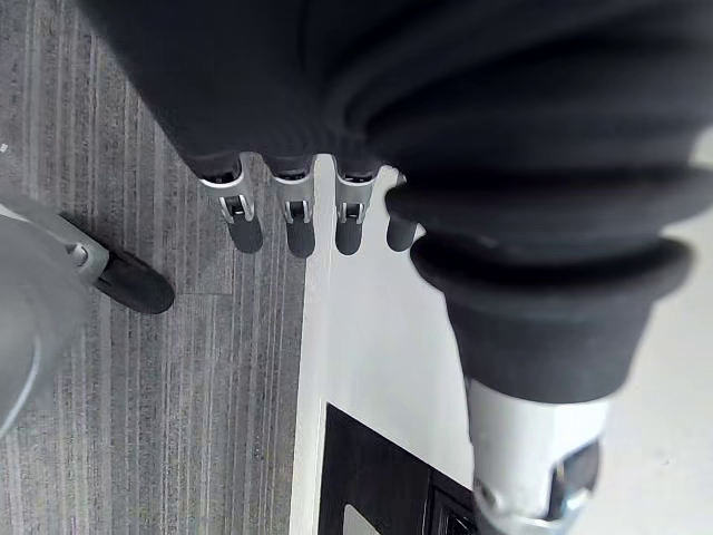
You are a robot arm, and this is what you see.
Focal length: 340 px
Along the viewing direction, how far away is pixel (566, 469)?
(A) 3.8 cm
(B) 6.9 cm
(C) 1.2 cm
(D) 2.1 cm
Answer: B
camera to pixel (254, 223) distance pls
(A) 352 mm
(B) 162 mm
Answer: B
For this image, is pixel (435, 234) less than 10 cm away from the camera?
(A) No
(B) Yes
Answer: B
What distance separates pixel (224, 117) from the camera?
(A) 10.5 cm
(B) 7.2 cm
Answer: B
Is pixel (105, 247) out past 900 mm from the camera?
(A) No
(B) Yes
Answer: A
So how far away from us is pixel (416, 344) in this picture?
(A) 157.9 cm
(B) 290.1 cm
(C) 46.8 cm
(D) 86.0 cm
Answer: C
